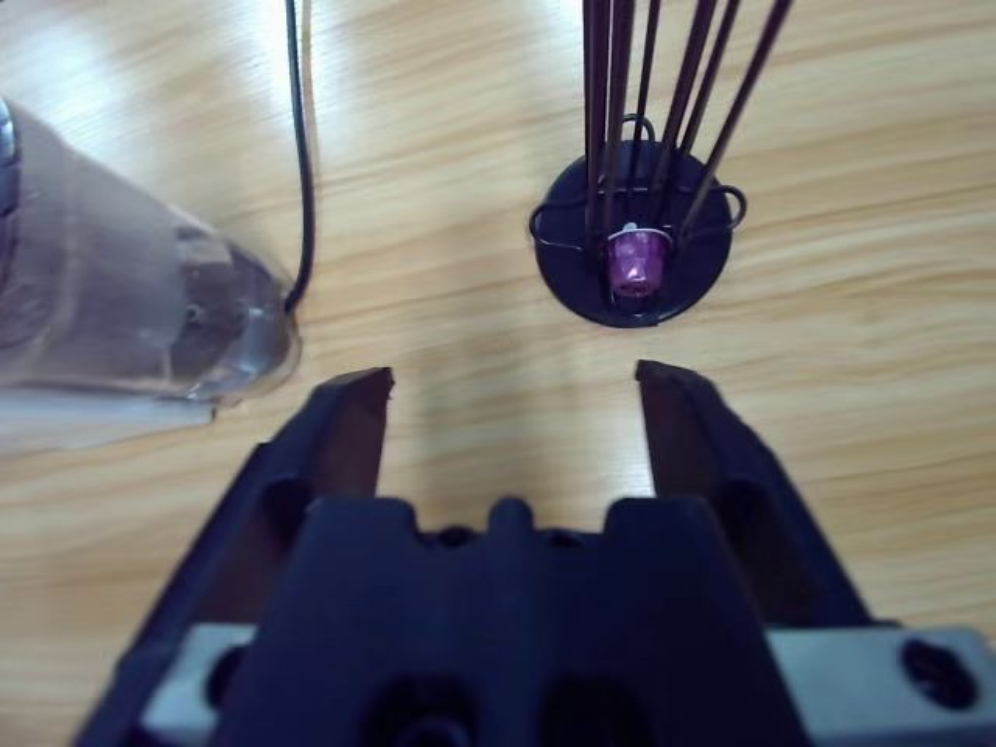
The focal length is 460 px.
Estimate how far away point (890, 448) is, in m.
0.242
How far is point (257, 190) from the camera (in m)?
0.319
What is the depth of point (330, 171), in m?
0.311
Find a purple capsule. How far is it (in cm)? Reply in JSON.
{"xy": [638, 249], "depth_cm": 22.9}
